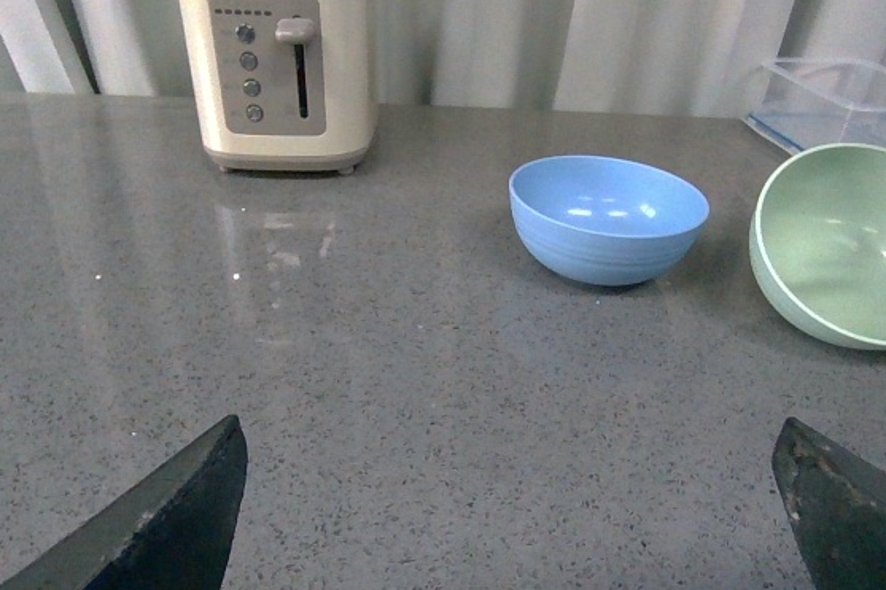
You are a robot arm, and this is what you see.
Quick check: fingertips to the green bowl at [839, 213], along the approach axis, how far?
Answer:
~13.5 inches.
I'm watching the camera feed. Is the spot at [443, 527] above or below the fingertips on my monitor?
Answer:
Below.
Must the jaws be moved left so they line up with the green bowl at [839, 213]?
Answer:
No.
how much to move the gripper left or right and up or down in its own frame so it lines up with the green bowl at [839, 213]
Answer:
Right 10.7 inches and down 3.8 inches.
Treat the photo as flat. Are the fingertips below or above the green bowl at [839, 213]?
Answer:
Below.
